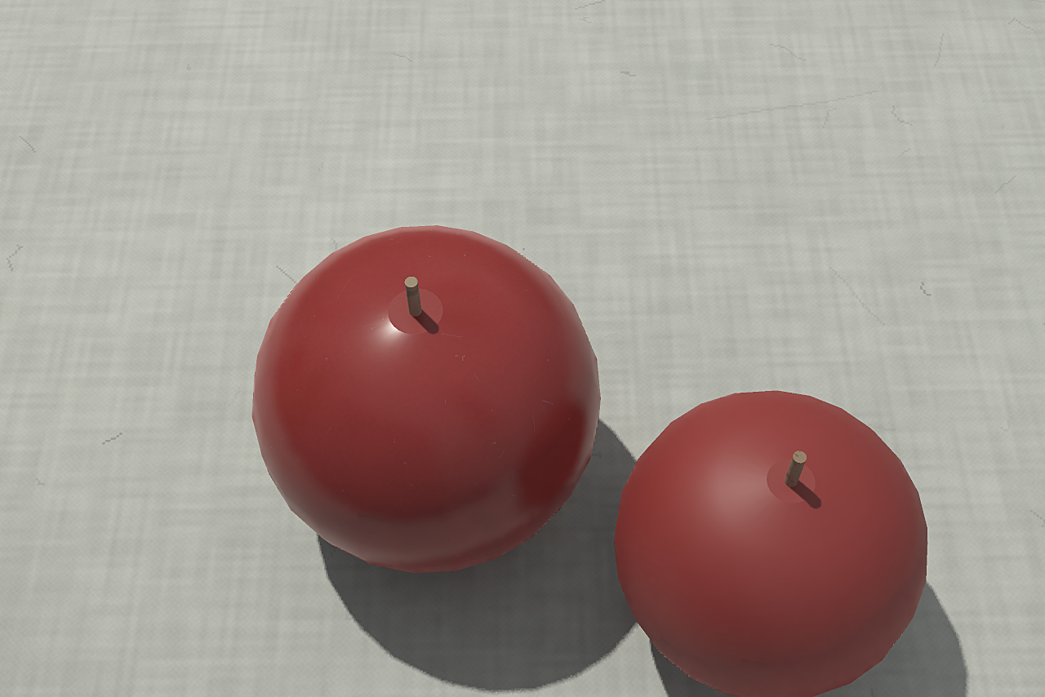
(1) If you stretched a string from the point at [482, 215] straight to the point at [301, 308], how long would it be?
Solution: approximately 0.100 m
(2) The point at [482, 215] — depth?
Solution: approximately 0.362 m
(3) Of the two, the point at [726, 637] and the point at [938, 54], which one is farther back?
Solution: the point at [938, 54]
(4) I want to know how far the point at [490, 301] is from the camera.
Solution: approximately 0.266 m
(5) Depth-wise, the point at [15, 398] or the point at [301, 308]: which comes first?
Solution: the point at [301, 308]
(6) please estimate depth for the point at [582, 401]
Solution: approximately 0.275 m
